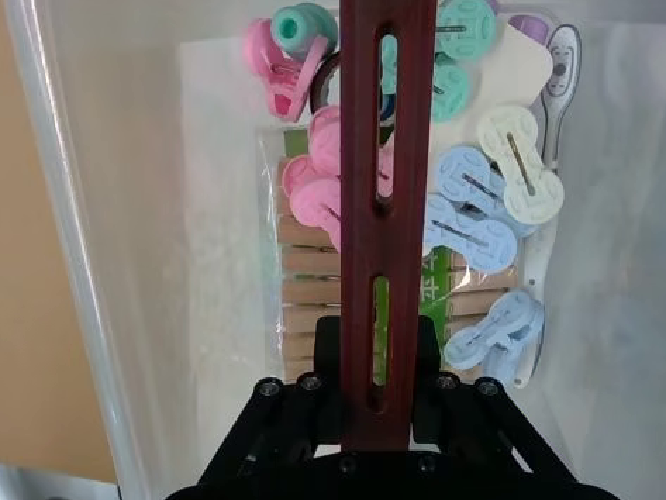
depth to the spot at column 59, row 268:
47.4 centimeters
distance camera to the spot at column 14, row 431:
53.3 centimeters
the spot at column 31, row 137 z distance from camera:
44.2 centimeters
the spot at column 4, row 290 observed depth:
48.9 centimeters
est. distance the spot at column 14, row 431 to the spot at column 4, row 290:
15.1 centimeters
